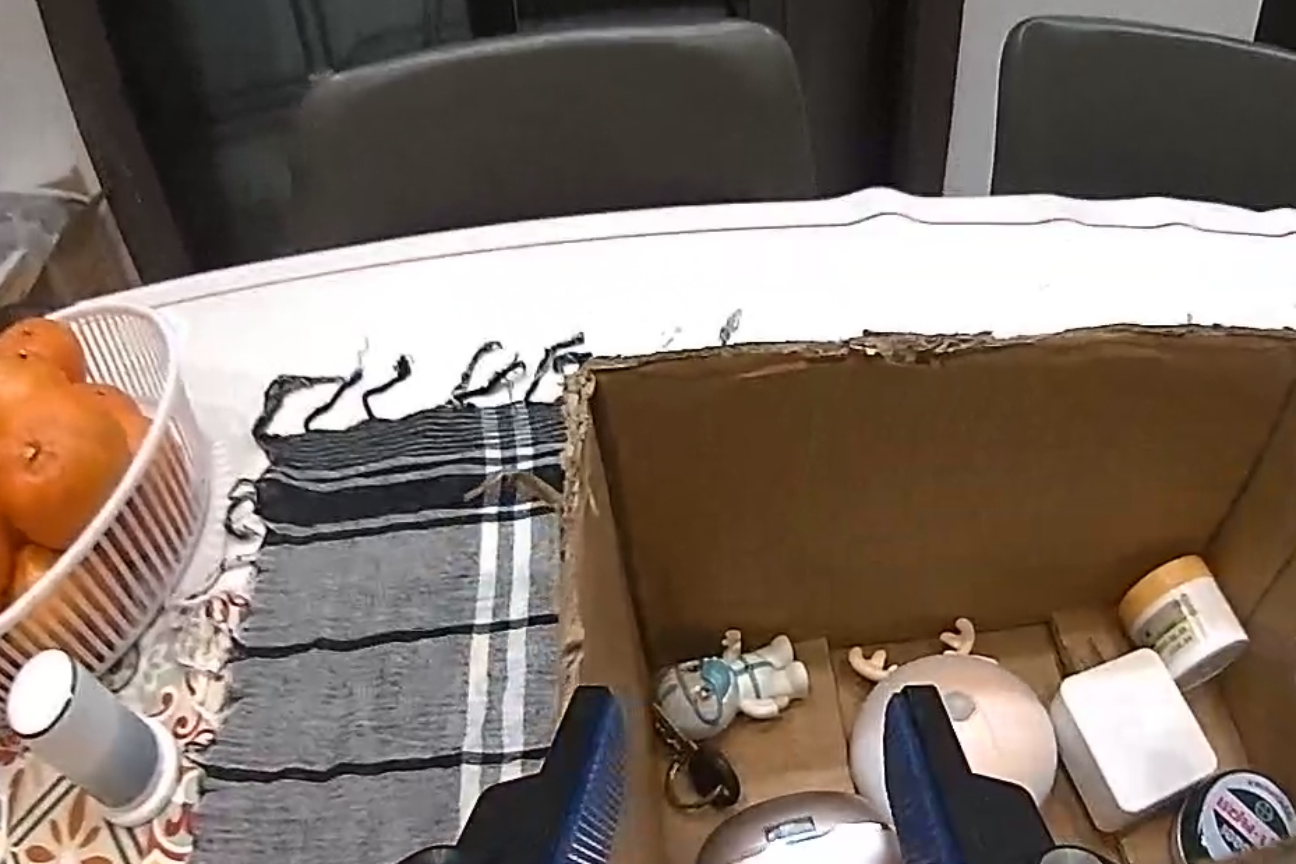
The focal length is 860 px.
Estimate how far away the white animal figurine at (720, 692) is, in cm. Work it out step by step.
Actual size ~ 5.0 cm
Edges: (668, 723), (792, 650)
Size in the image = sqrt((792 - 668)**2 + (723 - 650)**2) = 144 px
Depth = focal length * actual size / size in the image = 860 * 5.0 / 144 = 29.9 cm
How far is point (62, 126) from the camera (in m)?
1.06
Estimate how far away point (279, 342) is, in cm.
47.1
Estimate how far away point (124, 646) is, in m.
0.32
